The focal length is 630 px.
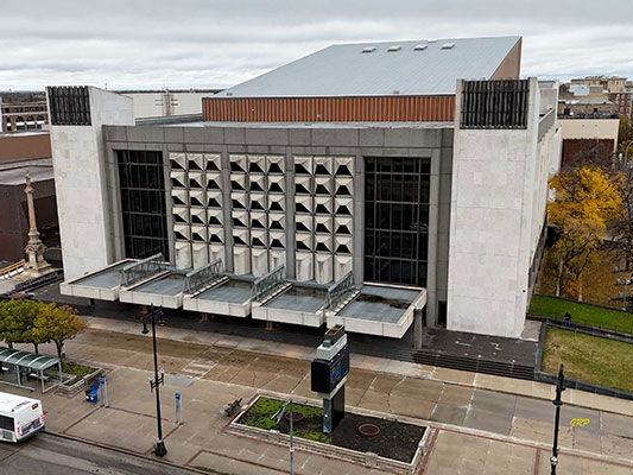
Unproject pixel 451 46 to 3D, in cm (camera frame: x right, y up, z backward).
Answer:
(1419, 2000, -6645)

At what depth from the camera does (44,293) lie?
51967 mm

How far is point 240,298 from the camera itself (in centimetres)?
4279

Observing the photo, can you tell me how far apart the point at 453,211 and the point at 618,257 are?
23.5 meters

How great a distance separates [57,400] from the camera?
34736 mm

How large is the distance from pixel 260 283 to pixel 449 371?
13595 mm

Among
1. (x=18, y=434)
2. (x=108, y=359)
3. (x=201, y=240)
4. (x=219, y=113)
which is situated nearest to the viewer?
(x=18, y=434)

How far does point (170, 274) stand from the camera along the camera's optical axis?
48.2 m

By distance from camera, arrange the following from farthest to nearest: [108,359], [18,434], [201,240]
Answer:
[201,240] > [108,359] > [18,434]

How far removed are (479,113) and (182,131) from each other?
2149cm

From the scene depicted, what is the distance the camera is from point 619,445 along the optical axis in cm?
2986

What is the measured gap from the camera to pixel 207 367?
38777 mm

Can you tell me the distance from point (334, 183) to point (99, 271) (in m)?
20.0

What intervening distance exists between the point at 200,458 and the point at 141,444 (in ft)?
10.8

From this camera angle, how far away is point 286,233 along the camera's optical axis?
4552 centimetres

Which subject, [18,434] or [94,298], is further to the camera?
[94,298]

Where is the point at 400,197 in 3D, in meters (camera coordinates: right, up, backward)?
(5.76, 2.72, -43.22)

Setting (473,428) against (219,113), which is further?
(219,113)

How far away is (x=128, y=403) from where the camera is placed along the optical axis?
34.2 metres

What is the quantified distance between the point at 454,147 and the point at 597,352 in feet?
51.4

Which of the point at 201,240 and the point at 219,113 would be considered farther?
the point at 219,113

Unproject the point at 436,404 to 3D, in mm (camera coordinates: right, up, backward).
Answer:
(6418, -8937, -33894)

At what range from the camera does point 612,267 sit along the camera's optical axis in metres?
63.4
